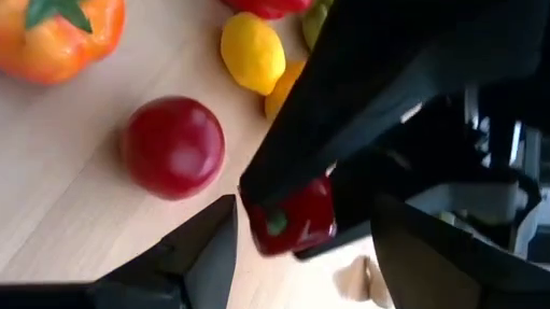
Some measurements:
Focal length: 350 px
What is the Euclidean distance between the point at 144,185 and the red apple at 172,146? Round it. 3 cm
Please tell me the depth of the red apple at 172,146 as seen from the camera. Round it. 22 cm
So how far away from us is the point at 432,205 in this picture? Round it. 13 cm
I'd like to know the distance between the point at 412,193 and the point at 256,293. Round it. 24 cm
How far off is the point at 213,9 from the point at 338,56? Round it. 24 cm
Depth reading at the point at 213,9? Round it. 31 cm
